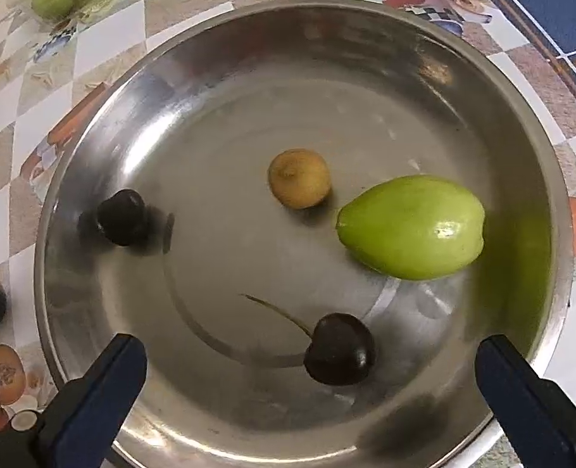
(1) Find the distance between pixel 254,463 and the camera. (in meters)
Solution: 0.133 meters
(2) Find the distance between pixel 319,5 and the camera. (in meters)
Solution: 0.167 meters
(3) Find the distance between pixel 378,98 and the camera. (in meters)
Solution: 0.175 meters
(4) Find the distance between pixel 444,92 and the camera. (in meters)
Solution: 0.155 meters
